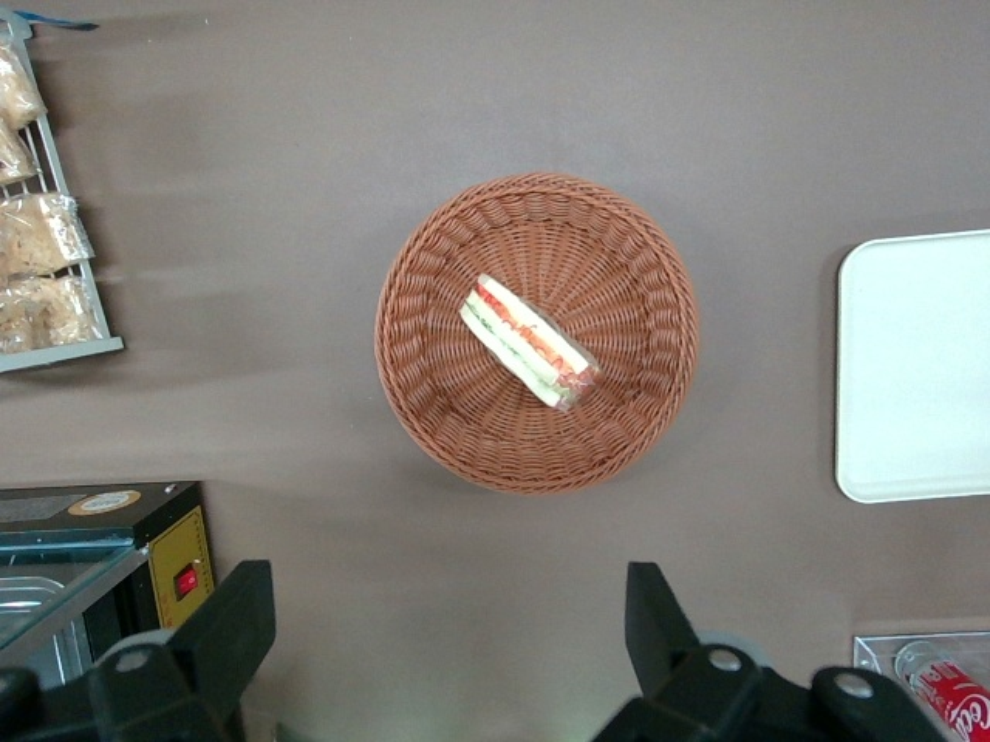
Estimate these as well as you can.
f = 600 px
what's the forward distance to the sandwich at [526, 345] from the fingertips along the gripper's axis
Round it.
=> 0.35 m
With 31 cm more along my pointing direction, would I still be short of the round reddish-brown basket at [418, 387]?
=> yes
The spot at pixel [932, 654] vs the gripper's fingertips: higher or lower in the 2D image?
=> lower
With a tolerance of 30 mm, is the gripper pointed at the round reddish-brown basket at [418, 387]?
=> no
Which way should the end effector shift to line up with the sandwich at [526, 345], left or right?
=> right
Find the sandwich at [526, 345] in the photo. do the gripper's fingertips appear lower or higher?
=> lower
